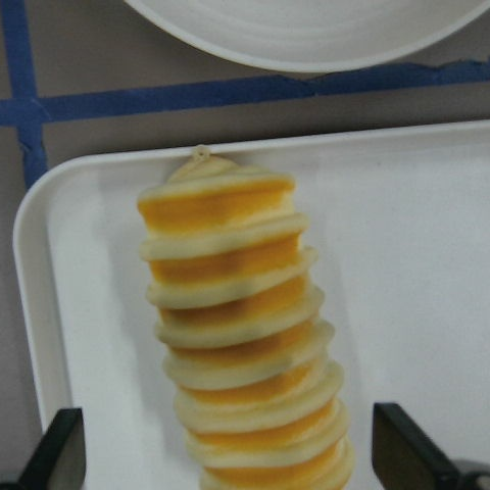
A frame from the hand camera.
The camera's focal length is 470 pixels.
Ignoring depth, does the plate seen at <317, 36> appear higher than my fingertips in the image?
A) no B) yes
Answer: B) yes
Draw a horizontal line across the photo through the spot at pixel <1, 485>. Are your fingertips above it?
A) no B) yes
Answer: B) yes
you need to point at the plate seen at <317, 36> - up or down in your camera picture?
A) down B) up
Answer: B) up
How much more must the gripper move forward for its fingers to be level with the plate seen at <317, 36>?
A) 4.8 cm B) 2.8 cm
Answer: B) 2.8 cm
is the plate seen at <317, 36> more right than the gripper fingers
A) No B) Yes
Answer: B) Yes
